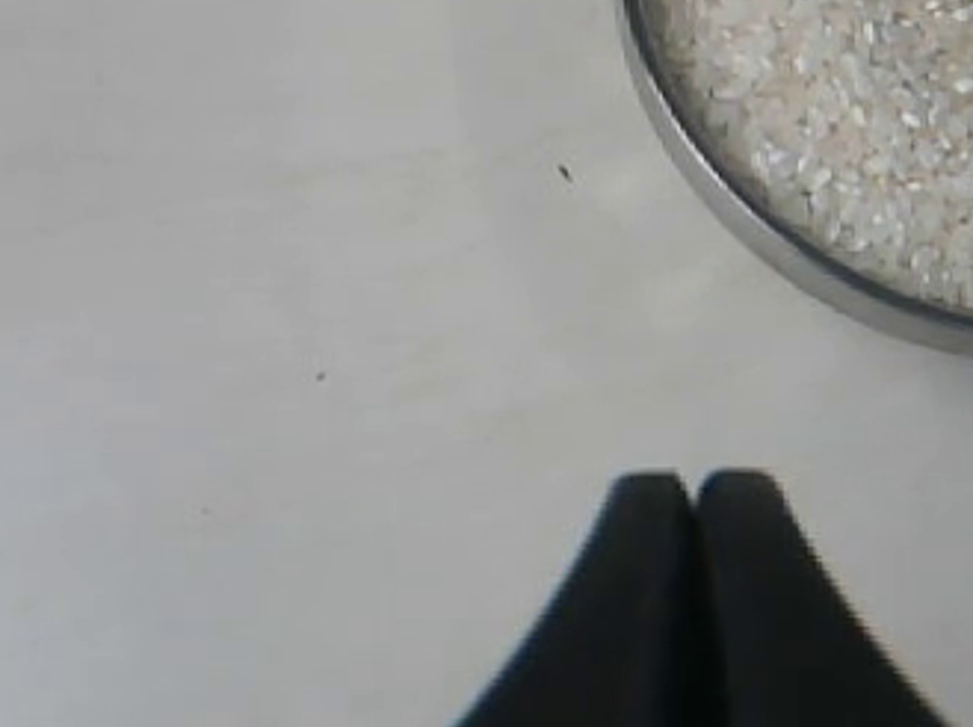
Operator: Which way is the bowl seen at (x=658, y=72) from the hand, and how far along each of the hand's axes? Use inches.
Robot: left 0.2 inches, up 0.4 inches, forward 4.6 inches
